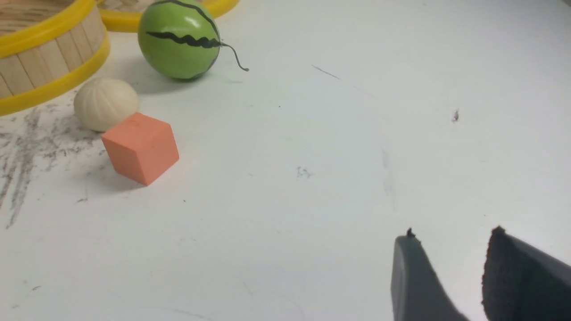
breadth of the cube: 5.3 cm
